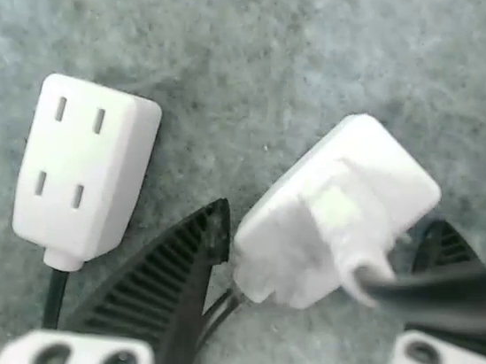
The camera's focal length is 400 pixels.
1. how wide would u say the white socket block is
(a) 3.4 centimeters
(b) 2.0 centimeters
a
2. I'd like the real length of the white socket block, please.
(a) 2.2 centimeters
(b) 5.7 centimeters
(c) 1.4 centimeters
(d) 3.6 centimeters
b
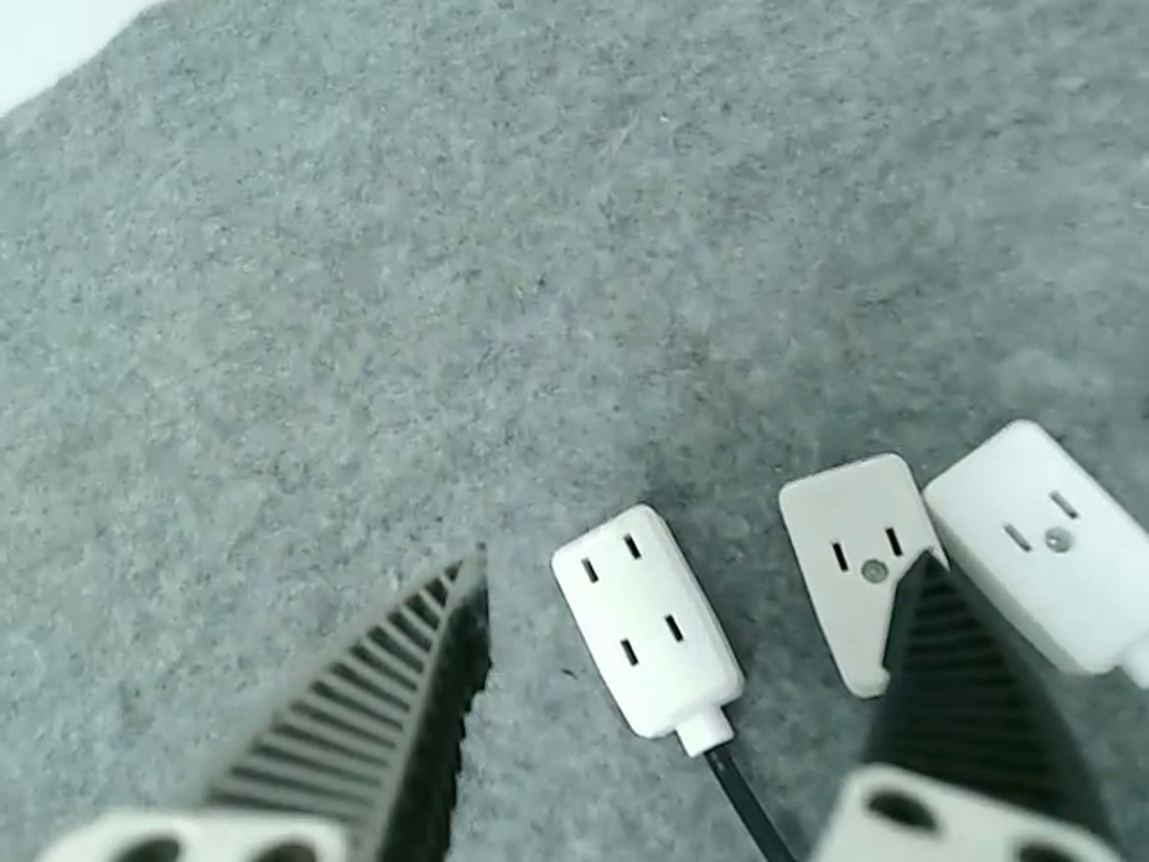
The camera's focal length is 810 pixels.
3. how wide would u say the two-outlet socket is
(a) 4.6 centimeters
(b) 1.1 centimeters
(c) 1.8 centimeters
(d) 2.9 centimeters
d
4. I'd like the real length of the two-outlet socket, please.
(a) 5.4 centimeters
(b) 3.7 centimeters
a
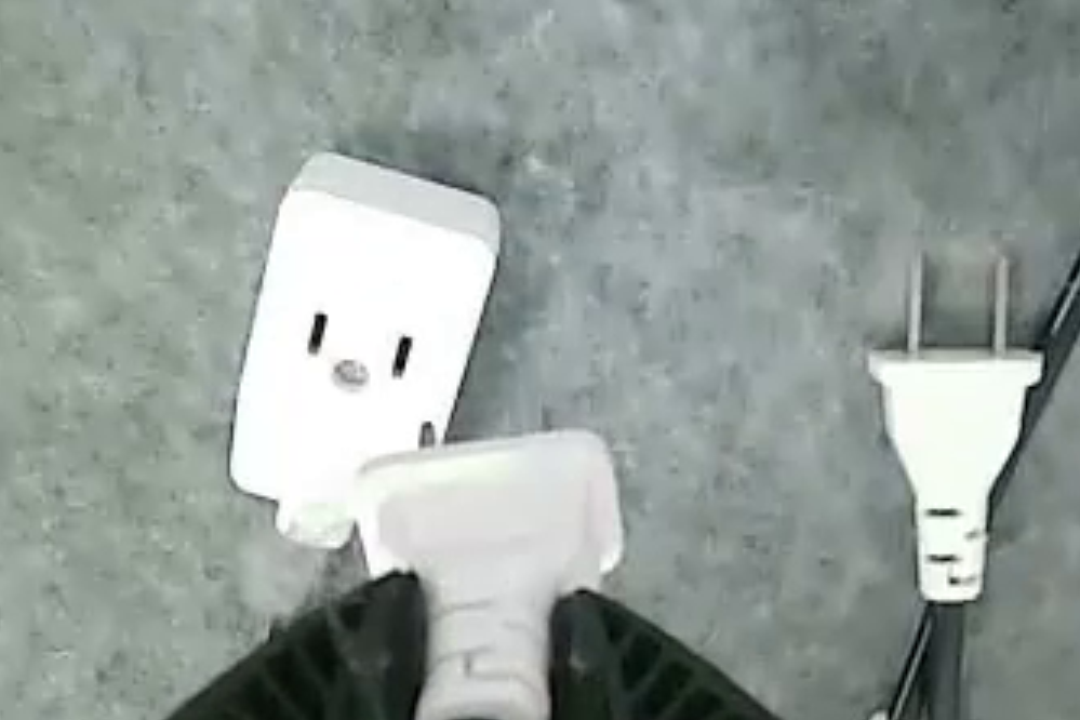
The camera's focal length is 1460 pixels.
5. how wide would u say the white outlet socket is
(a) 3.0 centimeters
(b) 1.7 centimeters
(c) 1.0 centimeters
a
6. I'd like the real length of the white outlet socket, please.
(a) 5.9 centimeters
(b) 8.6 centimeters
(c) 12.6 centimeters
a
